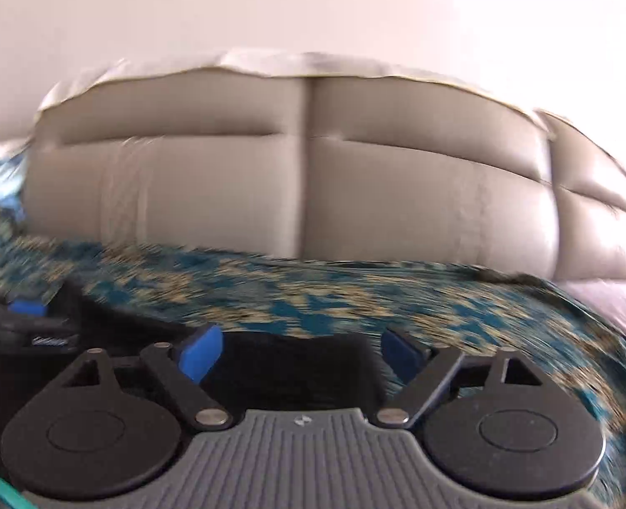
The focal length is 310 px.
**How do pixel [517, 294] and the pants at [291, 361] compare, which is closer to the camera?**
pants at [291, 361]

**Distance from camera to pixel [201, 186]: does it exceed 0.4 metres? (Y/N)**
Y

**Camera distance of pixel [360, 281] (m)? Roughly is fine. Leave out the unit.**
0.45

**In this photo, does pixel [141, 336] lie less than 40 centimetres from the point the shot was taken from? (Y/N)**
Y

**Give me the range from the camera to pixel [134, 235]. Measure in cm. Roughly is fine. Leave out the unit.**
50

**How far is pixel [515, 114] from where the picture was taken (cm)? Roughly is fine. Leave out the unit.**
61

